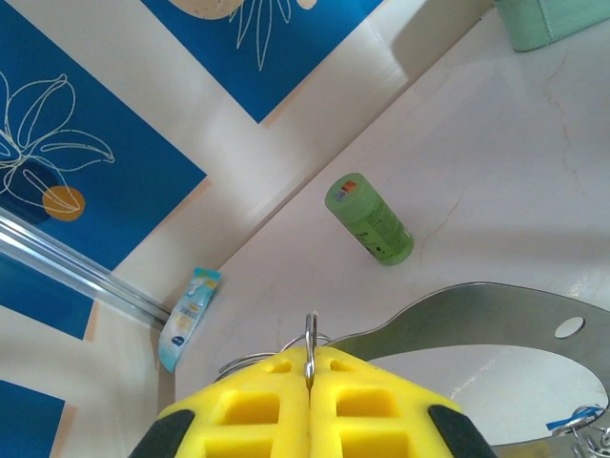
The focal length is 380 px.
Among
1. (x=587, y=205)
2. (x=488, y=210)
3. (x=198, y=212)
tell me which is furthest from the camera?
(x=198, y=212)

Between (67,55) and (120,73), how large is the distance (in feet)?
0.221

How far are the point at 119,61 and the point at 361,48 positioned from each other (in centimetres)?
37.8

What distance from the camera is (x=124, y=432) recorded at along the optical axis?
0.497 meters

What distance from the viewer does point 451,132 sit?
0.499m

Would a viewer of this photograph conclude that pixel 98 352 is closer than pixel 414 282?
No

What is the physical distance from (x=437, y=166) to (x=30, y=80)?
0.559 m

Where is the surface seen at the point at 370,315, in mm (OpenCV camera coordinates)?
(70, 93, 404)

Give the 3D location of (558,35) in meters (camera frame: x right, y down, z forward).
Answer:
(0.314, -0.240, 0.462)

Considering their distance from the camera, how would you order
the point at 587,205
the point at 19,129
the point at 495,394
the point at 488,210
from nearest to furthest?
the point at 495,394
the point at 587,205
the point at 488,210
the point at 19,129

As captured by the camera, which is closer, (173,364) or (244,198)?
(173,364)

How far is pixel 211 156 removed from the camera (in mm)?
634

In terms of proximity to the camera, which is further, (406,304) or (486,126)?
(486,126)

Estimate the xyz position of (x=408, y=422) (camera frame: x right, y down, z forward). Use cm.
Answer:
(1.7, 3.2, 6.1)

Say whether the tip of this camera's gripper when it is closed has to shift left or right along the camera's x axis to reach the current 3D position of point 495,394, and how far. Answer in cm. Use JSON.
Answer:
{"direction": "right", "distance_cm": 14.2}

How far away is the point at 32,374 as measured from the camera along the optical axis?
454 mm

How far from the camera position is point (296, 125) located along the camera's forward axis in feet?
2.144

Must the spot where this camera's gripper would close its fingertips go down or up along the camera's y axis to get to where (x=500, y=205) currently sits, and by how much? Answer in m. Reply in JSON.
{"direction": "up", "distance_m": 0.058}

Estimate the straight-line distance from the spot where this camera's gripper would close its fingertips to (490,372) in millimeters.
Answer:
258

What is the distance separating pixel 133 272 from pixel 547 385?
2.126ft

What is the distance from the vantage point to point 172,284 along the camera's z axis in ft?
2.376

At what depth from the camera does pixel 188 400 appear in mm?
69

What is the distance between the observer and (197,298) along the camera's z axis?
0.641 metres

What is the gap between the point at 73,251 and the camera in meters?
0.630

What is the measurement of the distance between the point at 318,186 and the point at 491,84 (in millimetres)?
294

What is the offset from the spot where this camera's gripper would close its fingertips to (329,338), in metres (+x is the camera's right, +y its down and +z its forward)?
(0.025, 0.087, 0.323)
